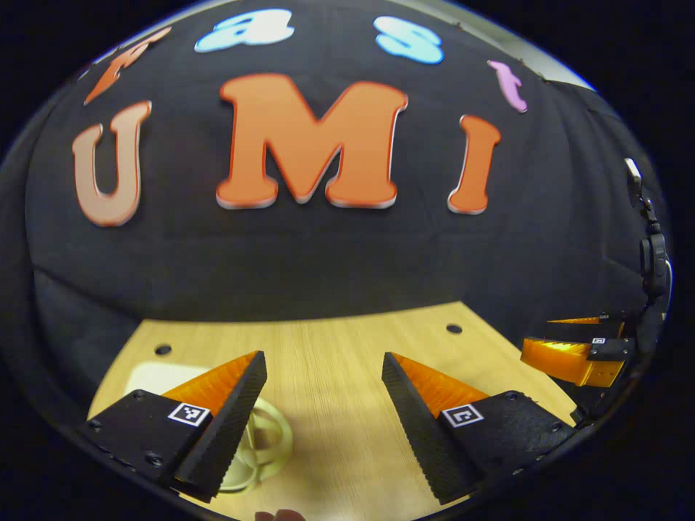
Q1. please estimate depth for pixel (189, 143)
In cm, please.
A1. 29.0 cm from the camera.

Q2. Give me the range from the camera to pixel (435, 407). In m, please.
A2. About 0.078 m.

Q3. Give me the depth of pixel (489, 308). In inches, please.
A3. It's about 26.3 in away.

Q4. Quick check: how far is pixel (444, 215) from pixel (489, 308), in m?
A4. Looks like 0.426 m.

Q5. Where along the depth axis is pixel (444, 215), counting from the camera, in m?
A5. About 0.501 m from the camera.

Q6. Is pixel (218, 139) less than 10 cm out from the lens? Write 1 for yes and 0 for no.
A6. 0

